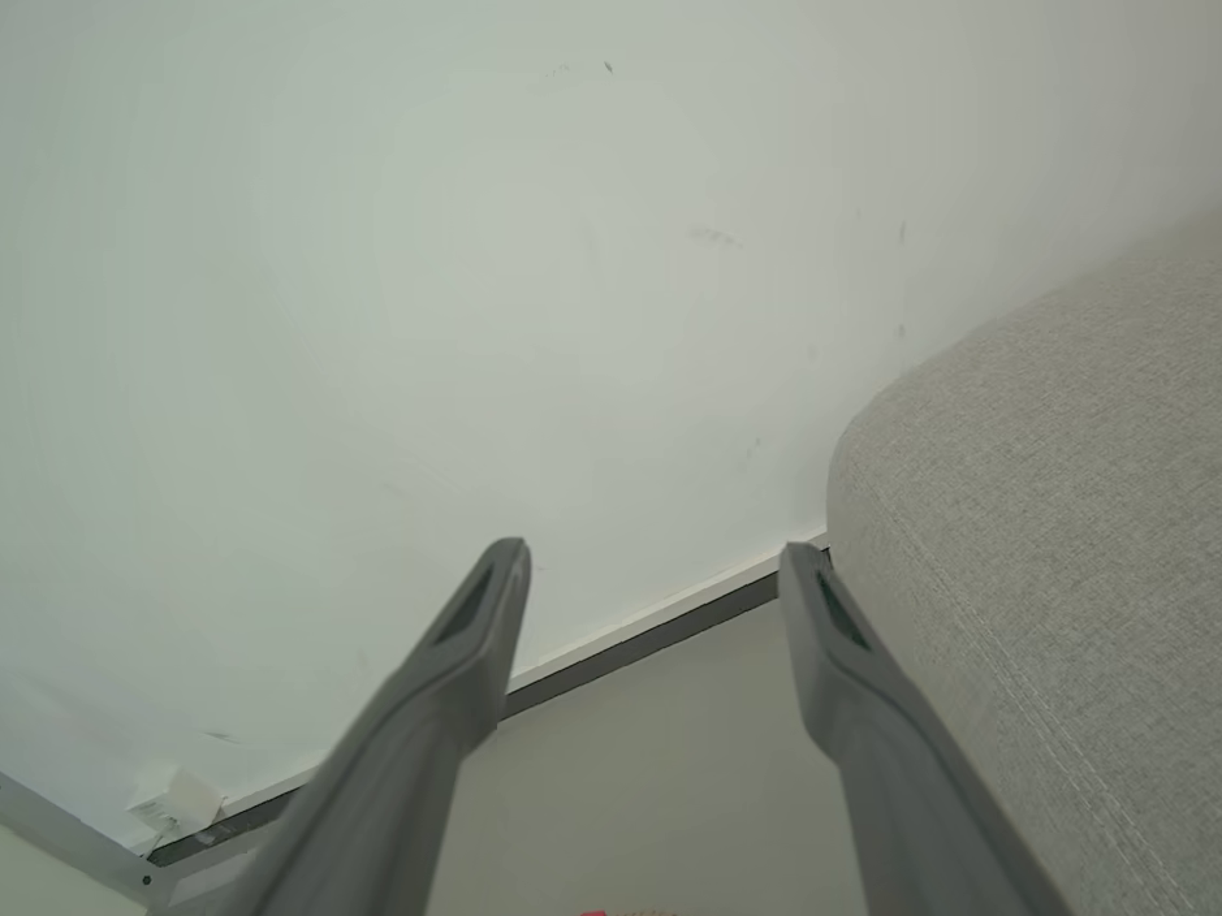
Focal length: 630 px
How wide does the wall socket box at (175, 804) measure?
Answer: 0.117 m
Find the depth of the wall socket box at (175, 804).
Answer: 0.912 m
